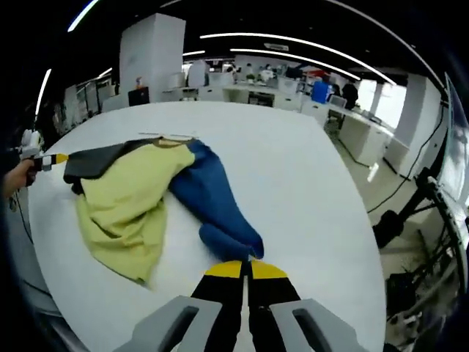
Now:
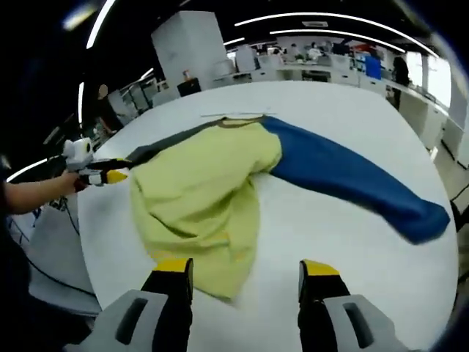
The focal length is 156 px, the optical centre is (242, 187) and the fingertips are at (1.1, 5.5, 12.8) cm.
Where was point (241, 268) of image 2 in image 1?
[151, 259]
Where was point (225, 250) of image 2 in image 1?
[140, 247]
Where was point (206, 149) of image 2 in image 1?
[138, 166]
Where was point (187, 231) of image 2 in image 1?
[116, 233]
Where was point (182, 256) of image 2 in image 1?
[110, 251]
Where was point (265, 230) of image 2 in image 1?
[169, 234]
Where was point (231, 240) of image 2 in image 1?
[145, 239]
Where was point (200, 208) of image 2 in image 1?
[126, 216]
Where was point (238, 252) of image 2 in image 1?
[149, 248]
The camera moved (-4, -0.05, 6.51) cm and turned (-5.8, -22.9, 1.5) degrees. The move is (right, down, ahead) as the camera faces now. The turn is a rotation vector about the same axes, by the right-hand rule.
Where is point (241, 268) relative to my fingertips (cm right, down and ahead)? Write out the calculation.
Match in image 1: (151, 259)
Lens distortion: too large to triangulate
Depth by eye: about 13.4 cm
Right of the camera: about -0.1 cm
Down from the camera: about 7.6 cm
Offset = (right, down, depth) - fingertips = (-0.1, 7.6, 13.4) - (1.1, 5.5, 12.8) = (-1.2, 2.1, 0.6) cm
If I closed now, would that point be between the fingertips? no
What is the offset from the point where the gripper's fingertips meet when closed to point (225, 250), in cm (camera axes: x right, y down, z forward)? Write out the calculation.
Match in image 1: (140, 247)
Lens distortion: too large to triangulate
Depth by eye: about 15.0 cm
Right of the camera: about -1.7 cm
Down from the camera: about 6.4 cm
Offset = (right, down, depth) - fingertips = (-1.7, 6.4, 15.0) - (1.1, 5.5, 12.8) = (-2.8, 0.9, 2.2) cm
If I closed now, would that point be between the fingertips? no
